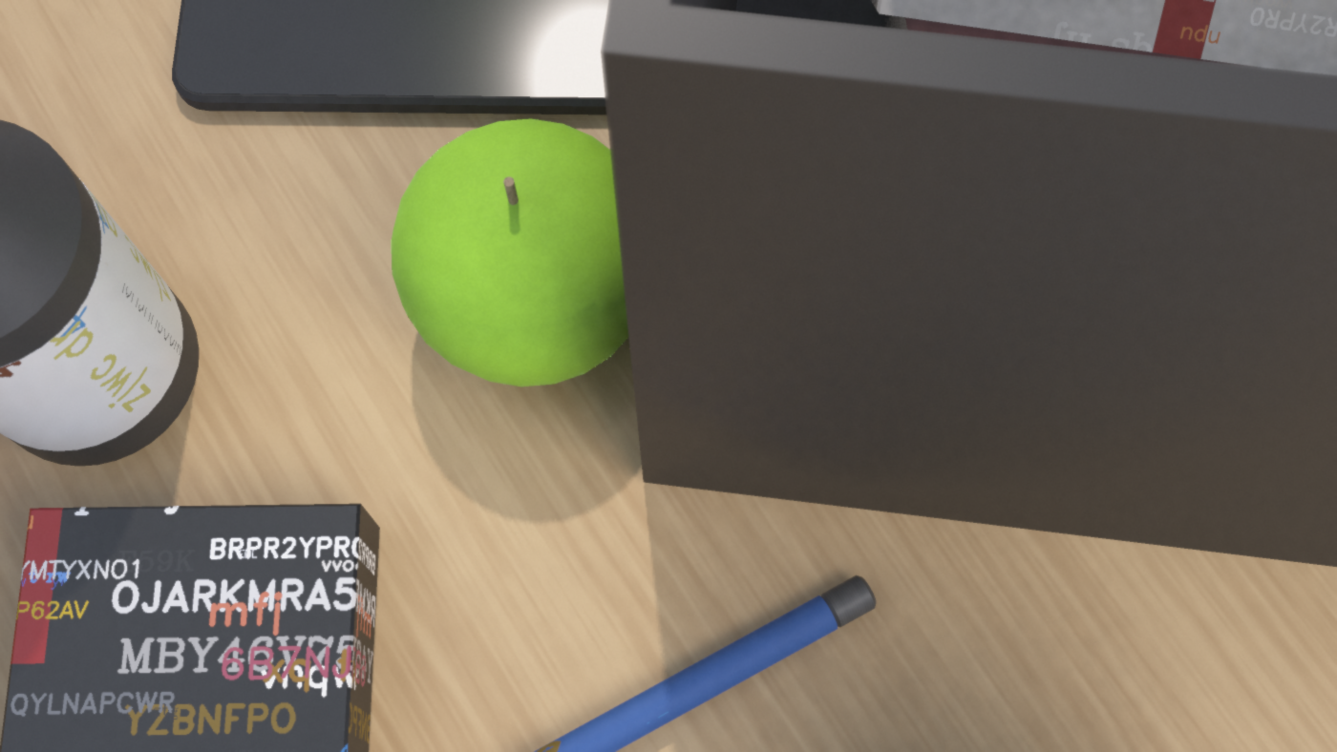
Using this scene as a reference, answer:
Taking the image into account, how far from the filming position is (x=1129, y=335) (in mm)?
276

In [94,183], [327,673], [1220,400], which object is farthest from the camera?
[94,183]

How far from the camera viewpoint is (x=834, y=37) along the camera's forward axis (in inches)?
8.17

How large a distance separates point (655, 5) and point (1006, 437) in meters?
0.163

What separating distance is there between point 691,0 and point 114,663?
0.737 feet

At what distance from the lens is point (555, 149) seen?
383mm

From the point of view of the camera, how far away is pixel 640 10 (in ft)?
0.686

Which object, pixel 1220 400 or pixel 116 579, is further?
pixel 116 579

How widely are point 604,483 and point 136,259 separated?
0.132 meters

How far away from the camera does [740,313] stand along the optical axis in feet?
0.953

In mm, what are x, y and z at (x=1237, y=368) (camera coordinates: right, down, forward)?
(104, -1, 285)

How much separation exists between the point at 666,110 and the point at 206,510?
0.704ft

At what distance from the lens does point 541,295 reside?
373 millimetres

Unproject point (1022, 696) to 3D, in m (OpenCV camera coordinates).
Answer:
(0.090, 0.082, 0.397)

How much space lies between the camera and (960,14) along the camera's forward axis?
39.1 cm

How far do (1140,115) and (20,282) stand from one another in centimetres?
24.0

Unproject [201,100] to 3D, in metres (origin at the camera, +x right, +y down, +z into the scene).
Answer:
(-0.134, -0.079, 0.448)

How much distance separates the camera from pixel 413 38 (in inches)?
17.80

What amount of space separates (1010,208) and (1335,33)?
20.2 centimetres

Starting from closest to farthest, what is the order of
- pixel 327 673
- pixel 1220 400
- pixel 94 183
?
pixel 1220 400 < pixel 327 673 < pixel 94 183

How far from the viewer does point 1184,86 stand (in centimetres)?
20.5

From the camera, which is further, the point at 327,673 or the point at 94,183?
the point at 94,183

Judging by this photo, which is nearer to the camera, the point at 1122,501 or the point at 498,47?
the point at 1122,501
